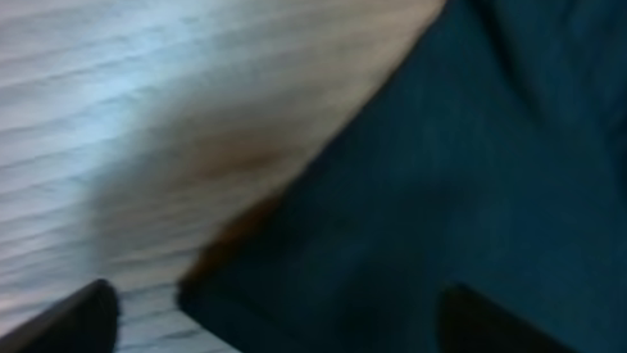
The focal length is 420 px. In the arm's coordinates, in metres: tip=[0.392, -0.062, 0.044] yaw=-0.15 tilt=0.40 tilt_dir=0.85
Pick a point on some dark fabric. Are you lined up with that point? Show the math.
Dark fabric: pixel (499, 182)
Spot straight below the gripper: (246, 242)
Offset right in the image ~ 0.097 m
Offset up in the image ~ 0.017 m
Image right, in the arm's axes = (cos(yaw), sin(yaw)) = (cos(-0.15), sin(-0.15)) = (0.989, -0.149)
Image up, in the arm's axes = (-sin(yaw), cos(yaw)) = (0.149, 0.989)
Move = offset right * image right + offset up * image up = 0.097 * (0.989, -0.149) + 0.017 * (0.149, 0.989) = (0.098, 0.002) m
New position = tip + move = (0.392, -0.062) + (0.098, 0.002) = (0.490, -0.060) m
Length of the move = sqrt(0.098**2 + 0.002**2) = 0.098 m
Lined up (within 0.02 m)? 0.098 >= 0.02, so no
